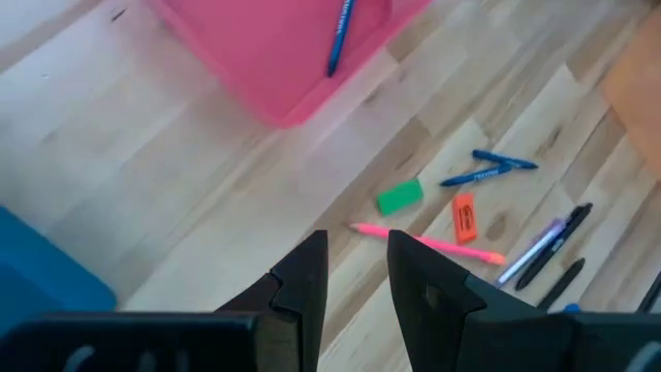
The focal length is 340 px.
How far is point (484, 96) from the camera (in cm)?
34.3
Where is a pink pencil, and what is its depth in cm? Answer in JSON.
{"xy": [463, 250], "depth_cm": 33.2}
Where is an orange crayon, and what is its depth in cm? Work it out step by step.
Position in the image: (464, 218)
Edges: (460, 193), (467, 243)
Apparent span = sqrt((467 - 460)^2 + (243 - 193)^2) = 50 px
Actual span: about 5.1 cm
Depth = focal length * actual span / apparent span = 340 * 5.1 / 50 = 34.7 cm
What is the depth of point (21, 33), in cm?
21.7
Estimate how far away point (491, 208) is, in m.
0.349
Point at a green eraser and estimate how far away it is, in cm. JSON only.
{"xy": [399, 196], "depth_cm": 31.0}
